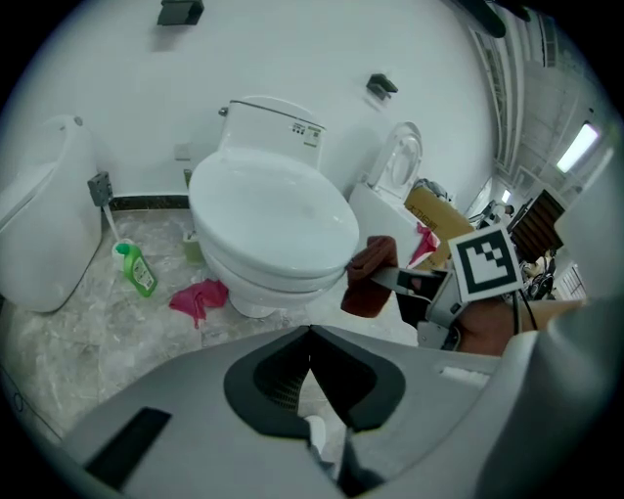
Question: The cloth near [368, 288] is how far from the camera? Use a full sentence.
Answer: The distance from the camera to the cloth near [368, 288] is 23.0 centimetres.

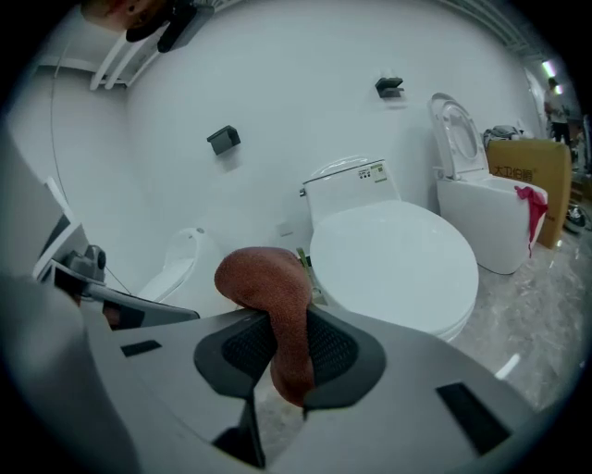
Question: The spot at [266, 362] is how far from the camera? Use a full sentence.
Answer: The distance from the camera to the spot at [266, 362] is 7.9 centimetres.

